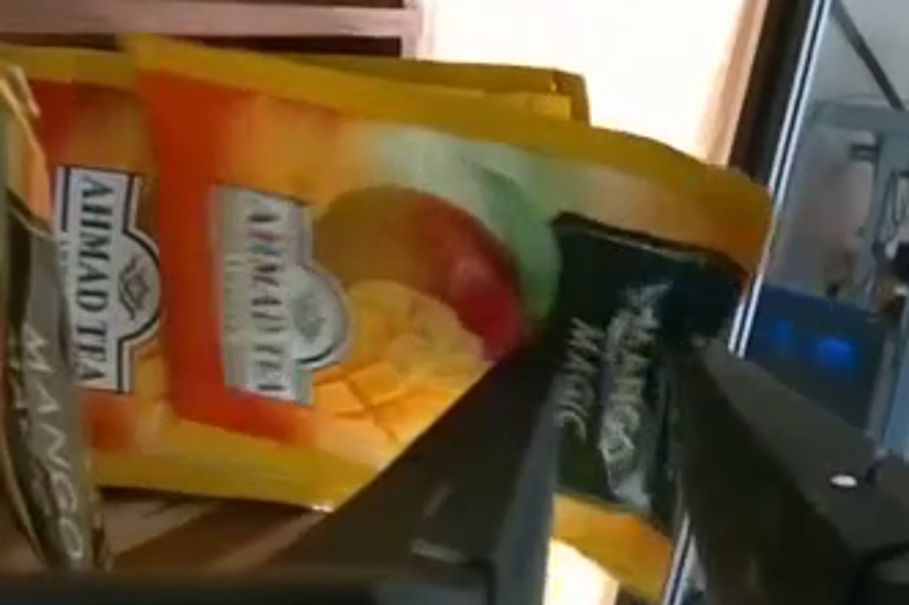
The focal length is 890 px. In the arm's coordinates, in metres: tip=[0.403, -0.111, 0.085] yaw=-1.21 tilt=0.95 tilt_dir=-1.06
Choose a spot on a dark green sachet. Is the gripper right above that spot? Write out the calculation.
Dark green sachet: at (617, 384)
Where the gripper would land: (200, 271)
Offset right in the image: about -0.007 m (measured in the arm's xy plane; from this camera angle, the point appears right of the landing spot)
Offset up in the image: about 0.004 m
Image right, in the arm's axes = (cos(yaw), sin(yaw)) = (cos(-1.21), sin(-1.21)) = (0.353, -0.936)
Image up, in the arm's axes = (-sin(yaw), cos(yaw)) = (0.936, 0.353)
Move = offset right * image right + offset up * image up = -0.007 * (0.353, -0.936) + 0.004 * (0.936, 0.353) = (0.001, 0.008) m
Target = tip + move = (0.403, -0.111) + (0.001, 0.008) = (0.404, -0.103) m
Distance to move = sqrt(0.001^2 + 0.008^2) = 0.008 m
Lined up (within 0.02 m)? 0.008 < 0.02, so yes
